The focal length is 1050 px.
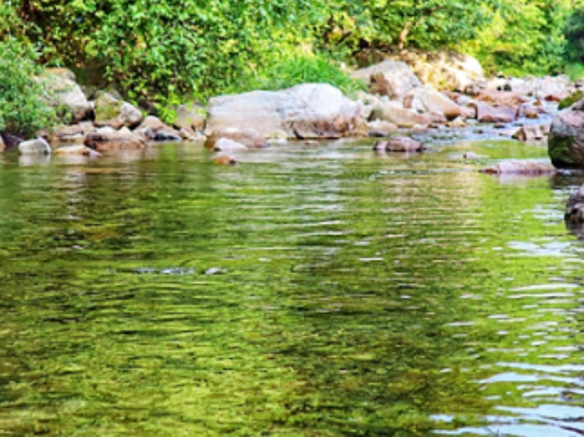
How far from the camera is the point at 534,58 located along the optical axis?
40.4 m

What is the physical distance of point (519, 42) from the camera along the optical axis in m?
32.9

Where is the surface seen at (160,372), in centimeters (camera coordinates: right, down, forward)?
(-34, 40, 273)

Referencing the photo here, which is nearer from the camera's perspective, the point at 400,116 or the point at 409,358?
the point at 409,358

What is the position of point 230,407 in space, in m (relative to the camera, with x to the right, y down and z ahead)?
(-0.14, 0.44, 2.45)

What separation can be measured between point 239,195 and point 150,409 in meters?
4.86

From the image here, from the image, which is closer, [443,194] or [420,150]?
[443,194]

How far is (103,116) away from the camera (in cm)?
1417

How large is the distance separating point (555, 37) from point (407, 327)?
38.8m

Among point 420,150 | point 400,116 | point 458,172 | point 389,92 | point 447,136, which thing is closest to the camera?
point 458,172

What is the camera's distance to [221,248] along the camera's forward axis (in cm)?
491

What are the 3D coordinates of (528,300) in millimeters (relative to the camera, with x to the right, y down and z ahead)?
(828, 285, 3819)

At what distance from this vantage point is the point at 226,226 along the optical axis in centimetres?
568

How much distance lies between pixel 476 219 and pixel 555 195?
1.65 m

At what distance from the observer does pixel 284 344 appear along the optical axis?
10.1 ft

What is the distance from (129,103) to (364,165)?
5.54 m

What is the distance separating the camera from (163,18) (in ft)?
46.1

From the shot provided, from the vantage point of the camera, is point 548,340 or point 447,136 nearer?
point 548,340

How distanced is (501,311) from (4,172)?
6.30 metres

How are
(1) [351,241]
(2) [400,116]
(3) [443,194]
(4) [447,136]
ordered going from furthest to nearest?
1. (2) [400,116]
2. (4) [447,136]
3. (3) [443,194]
4. (1) [351,241]

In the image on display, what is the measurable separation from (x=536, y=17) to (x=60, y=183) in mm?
24325

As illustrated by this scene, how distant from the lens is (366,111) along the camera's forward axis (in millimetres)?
17746

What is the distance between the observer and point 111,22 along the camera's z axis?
543 inches
